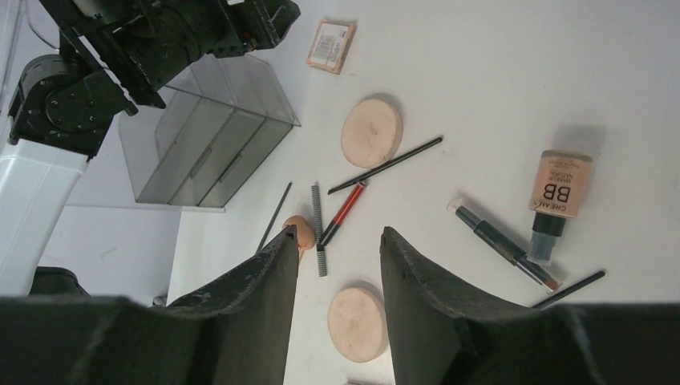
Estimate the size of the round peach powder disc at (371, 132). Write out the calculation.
Physical size ≈ 8.7 cm
Opposite edges: (360, 167), (382, 101)
Size in pixels = √((382 - 360)² + (167 - 101)²) = 70 px
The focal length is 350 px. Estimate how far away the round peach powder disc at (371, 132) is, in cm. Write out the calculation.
Depth = focal length · physical size / size in pixels = 350 · 8.7 / 70 = 43.5 cm
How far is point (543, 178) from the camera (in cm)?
28.6
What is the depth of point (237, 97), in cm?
48.6
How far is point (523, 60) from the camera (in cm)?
33.5
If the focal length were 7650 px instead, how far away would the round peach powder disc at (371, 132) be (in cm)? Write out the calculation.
Depth = focal length · physical size / size in pixels = 7650 · 8.7 / 70 = 950.8 cm
